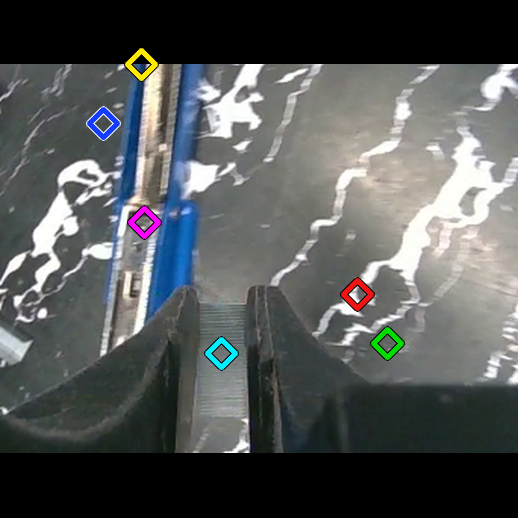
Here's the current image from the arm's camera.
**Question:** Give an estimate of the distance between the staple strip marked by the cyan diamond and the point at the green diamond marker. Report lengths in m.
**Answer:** 0.126 metres

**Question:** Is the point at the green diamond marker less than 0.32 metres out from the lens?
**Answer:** Yes

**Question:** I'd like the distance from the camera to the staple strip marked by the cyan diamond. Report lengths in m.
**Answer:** 0.146 metres

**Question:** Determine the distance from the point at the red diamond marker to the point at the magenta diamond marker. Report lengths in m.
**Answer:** 0.100 metres

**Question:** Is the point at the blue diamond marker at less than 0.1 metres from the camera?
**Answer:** No

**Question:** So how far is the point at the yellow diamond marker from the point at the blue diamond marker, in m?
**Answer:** 0.032 metres

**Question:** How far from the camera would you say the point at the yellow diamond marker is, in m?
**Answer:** 0.263 metres

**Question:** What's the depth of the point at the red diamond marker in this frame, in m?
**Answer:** 0.256 metres

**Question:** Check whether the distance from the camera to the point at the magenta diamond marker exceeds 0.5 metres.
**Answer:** No

